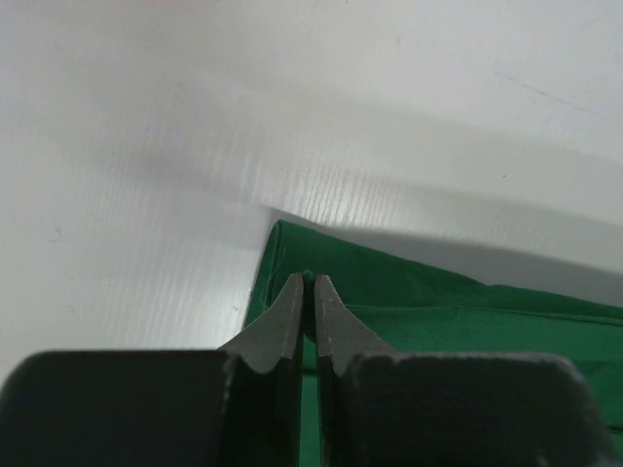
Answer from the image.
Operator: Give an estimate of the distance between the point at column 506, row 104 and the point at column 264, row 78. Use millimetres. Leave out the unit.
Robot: 151
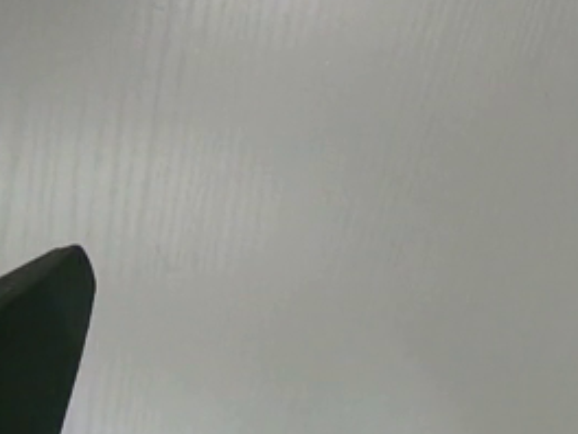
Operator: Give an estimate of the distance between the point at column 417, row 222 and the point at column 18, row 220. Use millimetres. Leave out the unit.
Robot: 147
